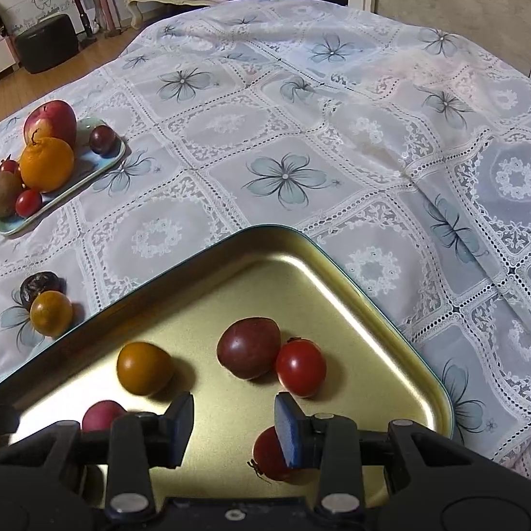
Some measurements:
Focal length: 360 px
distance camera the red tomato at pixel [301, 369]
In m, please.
0.211
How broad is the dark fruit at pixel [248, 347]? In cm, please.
4.0
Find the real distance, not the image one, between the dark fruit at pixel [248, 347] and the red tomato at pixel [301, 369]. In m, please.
0.036
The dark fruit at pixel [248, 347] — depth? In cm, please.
22.2
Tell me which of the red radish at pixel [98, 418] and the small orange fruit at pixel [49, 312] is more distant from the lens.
small orange fruit
